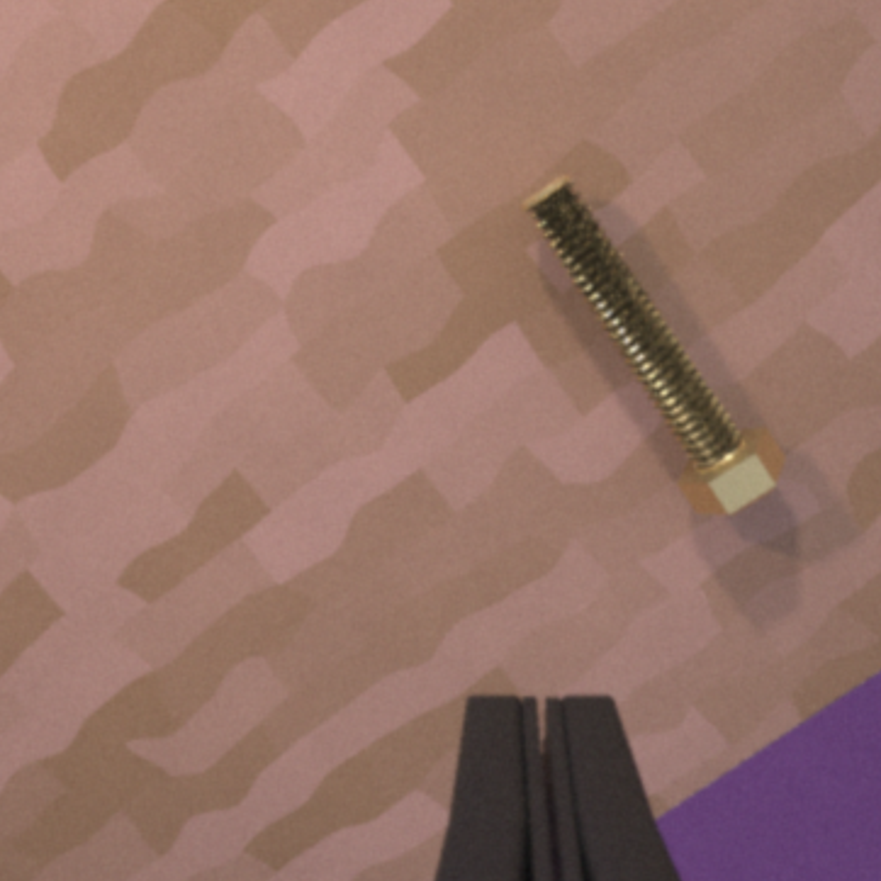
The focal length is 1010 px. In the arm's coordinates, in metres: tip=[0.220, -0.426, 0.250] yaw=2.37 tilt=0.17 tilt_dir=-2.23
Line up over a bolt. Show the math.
Bolt: at (658, 361)
Where the gripper would land: (509, 390)
Error right in the image ≈ 0.049 m
Error up in the image ≈ 0.016 m
Image right, in the arm's axes = (cos(yaw), sin(yaw)) = (cos(2.37), sin(2.37)) = (-0.717, 0.697)
Image up, in the arm's axes = (-sin(yaw), cos(yaw)) = (-0.697, -0.717)
Move = error right * image right + error up * image up = 0.049 * (-0.717, 0.697) + 0.016 * (-0.697, -0.717) = (-0.046, 0.023) m
New position = tip + move = (0.220, -0.426) + (-0.046, 0.023) = (0.174, -0.403) m
Distance to move = sqrt((-0.046)^2 + 0.023^2) = 0.051 m
Lined up before the move (within 0.02 m)? 0.051 >= 0.02, so no
